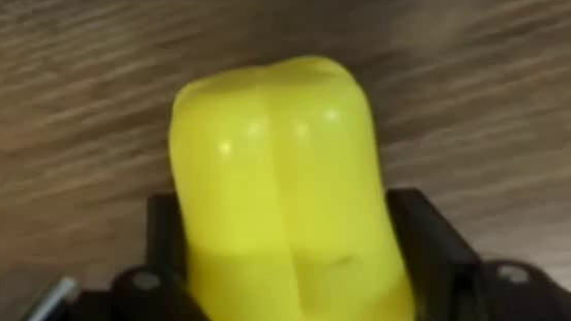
Operator: Need depth of the point at (346, 52) from the camera. (in millimetres) Answer in JSON.
Robot: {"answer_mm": 168}
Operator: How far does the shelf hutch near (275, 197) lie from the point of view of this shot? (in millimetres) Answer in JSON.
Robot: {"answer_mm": null}
Operator: Measure how far the point at (298, 300) and the point at (246, 105) are from each other. (in millimetres) Answer in JSON.
Robot: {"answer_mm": 35}
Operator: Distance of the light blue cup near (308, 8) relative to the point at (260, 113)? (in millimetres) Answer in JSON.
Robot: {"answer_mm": null}
